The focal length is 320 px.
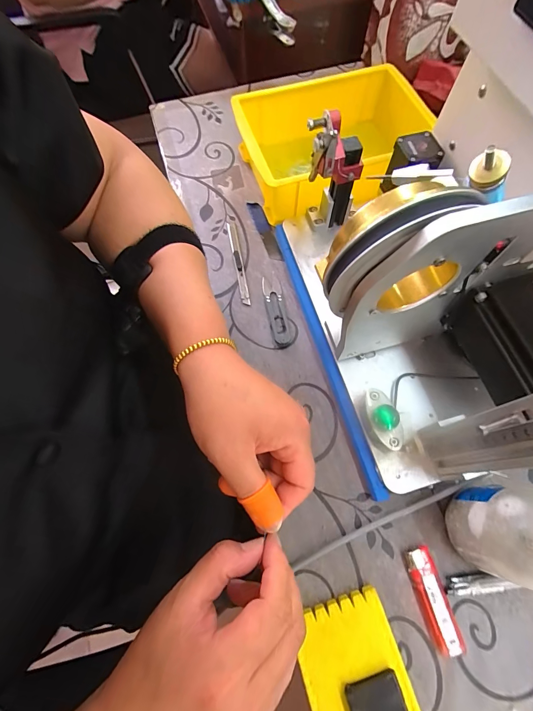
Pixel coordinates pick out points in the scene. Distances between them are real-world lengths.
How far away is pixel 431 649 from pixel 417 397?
216 mm

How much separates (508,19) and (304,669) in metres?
0.52

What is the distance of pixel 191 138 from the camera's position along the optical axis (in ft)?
1.80

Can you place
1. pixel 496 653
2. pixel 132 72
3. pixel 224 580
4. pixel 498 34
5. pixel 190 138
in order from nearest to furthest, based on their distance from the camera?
pixel 224 580 → pixel 498 34 → pixel 496 653 → pixel 190 138 → pixel 132 72

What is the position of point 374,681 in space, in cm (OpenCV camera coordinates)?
(8.4, 25.5, 25.4)

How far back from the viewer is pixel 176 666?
6.65 inches

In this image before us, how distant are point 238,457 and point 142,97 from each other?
126.0 cm

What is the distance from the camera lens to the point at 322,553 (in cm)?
30.0

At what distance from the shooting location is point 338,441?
34.2 cm

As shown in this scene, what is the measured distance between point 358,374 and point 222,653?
255 millimetres

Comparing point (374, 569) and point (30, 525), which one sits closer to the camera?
point (30, 525)

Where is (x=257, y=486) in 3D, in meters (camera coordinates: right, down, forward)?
(-0.006, 0.083, 0.205)

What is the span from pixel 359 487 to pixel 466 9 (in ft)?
1.40

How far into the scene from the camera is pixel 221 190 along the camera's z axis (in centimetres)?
49.8

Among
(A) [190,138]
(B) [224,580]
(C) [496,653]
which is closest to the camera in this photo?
(B) [224,580]

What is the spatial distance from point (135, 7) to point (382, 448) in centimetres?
132.5

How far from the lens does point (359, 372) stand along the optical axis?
34.9 cm

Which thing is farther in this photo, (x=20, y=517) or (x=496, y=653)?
(x=496, y=653)

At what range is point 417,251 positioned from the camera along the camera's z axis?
0.19 metres

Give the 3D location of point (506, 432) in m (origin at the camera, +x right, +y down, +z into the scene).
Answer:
(0.155, 0.050, 0.208)

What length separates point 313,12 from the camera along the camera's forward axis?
0.67 metres

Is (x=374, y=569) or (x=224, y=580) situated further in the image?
(x=374, y=569)

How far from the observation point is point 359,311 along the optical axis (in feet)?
0.82
